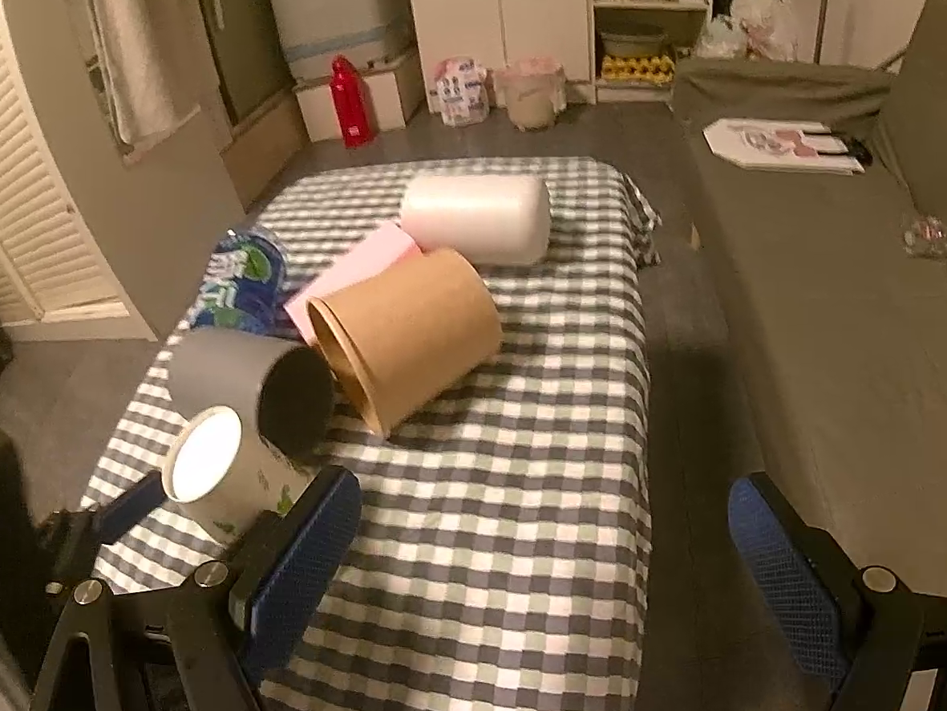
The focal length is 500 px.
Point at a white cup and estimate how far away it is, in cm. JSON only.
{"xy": [224, 475], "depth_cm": 16.5}
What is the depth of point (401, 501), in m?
0.252
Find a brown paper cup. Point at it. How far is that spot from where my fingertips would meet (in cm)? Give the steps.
Where the fingertips would meet: pixel (551, 471), depth: about 12.9 cm
Brown paper cup: pixel (397, 337), depth: about 24.1 cm
Ahead = object depth - fingertip depth = 24.1 - 12.9 = 11.2 cm
Right of the fingertips: about -7.7 cm
Down from the fingertips: about -3.5 cm
Distance = sqrt(ahead^2 + right^2 + down^2) = sqrt(11.2^2 + (-7.7)^2 + (-3.5)^2) = 14.0 cm
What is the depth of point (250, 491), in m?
0.175
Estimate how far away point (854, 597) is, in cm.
6.3
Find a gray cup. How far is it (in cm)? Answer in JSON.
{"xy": [228, 370], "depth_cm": 23.5}
